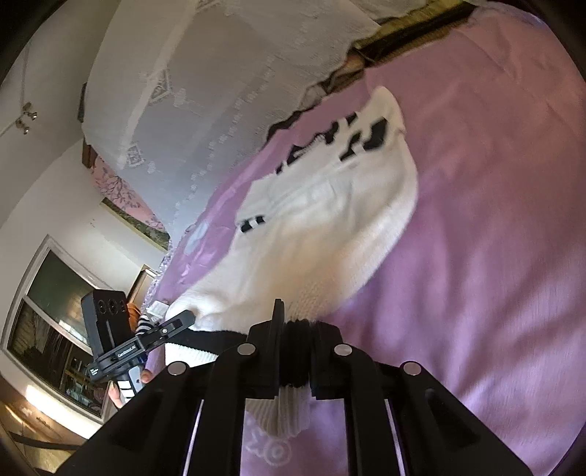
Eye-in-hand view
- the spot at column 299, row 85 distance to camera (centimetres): 60
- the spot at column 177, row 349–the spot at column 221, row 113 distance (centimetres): 85
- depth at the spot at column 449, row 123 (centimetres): 17
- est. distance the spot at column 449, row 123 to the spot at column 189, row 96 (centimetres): 92
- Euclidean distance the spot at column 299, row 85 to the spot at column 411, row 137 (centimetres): 58
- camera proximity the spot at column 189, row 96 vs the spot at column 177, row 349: spot at column 177, row 349
